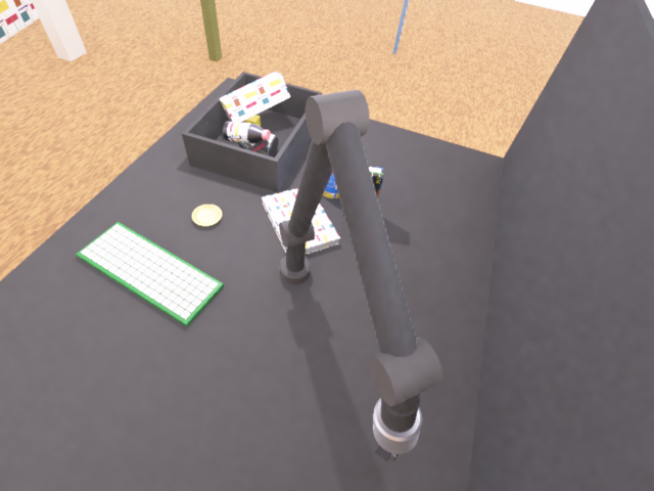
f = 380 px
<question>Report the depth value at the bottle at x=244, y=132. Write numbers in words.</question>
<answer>One hundred ten centimetres</answer>
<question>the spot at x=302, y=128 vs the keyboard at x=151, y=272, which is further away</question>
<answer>The spot at x=302, y=128</answer>
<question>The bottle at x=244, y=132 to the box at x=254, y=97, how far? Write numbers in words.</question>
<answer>Seventeen centimetres</answer>
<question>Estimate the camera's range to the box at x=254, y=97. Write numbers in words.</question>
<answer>One hundred twenty centimetres</answer>
